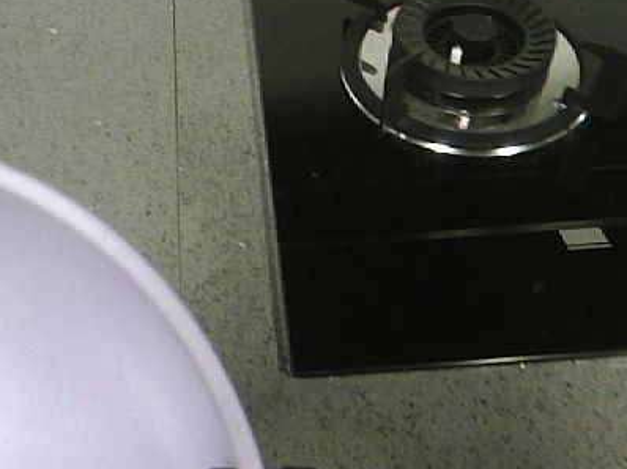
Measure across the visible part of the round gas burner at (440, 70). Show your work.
Actual size ≈ 15.8 cm
Endpoints: (342, 70), (578, 70)
Size in the image = 578 − 342 = 236 px
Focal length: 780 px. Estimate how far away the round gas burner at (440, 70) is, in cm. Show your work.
Distance = focal length × actual size ÷ size in the image = 780 × 15.8 ÷ 236 = 52.2 cm
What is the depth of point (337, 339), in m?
0.421
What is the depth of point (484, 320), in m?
0.429
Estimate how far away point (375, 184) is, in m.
0.488
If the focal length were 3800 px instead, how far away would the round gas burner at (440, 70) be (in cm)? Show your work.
Distance = focal length × actual size ÷ size in the image = 3800 × 15.8 ÷ 236 = 254.4 cm
